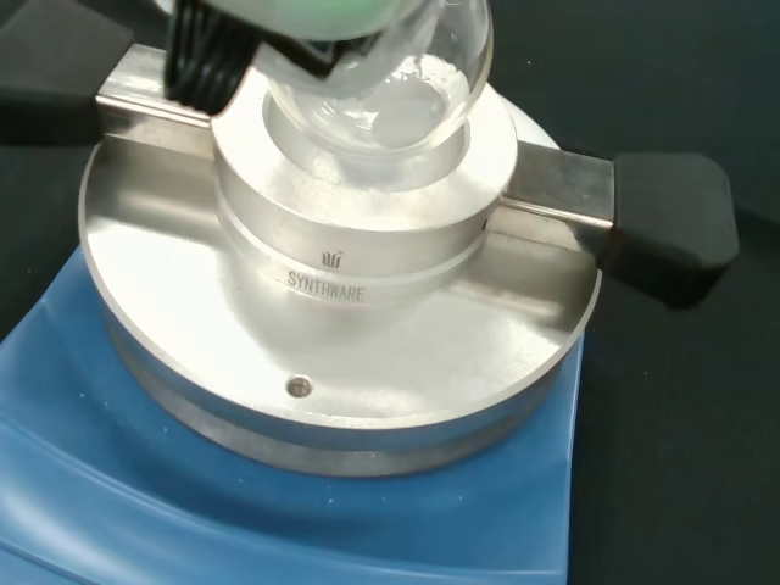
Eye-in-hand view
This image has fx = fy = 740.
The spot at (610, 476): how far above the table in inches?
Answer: About 0.0 inches
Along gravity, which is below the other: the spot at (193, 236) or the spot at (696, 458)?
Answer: The spot at (696, 458)
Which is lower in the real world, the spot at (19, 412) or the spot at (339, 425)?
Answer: The spot at (19, 412)
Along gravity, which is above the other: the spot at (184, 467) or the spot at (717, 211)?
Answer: The spot at (717, 211)
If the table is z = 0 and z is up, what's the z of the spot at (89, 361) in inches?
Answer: About 2.2 inches
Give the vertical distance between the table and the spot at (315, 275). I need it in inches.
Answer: About 3.9 inches
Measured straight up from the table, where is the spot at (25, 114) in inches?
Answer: About 4.2 inches
